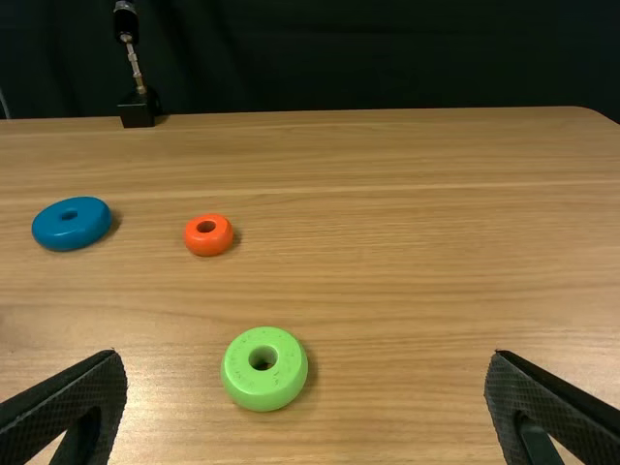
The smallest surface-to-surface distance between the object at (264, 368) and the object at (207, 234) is 0.099 m.
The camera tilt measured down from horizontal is 39 deg.
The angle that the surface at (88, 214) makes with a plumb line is 88 deg.
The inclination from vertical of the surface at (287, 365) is 90 deg.
